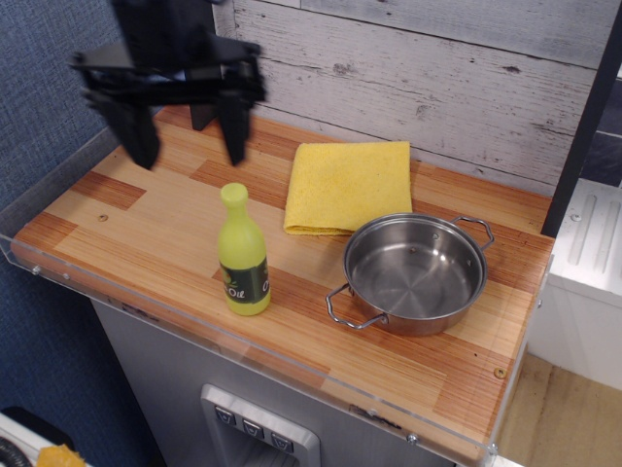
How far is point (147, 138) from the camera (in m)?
0.348
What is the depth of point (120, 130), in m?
0.327
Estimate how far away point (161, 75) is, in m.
0.299
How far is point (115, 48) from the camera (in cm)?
31.6
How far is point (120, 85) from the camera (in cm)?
32.1
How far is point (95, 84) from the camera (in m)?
0.321
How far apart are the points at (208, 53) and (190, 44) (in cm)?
1.0
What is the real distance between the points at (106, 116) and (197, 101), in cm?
5.0
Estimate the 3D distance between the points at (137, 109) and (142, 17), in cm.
6.7
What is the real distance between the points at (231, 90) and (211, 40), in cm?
3.1
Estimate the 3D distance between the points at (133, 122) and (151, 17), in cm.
6.8
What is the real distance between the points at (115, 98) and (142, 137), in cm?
3.1
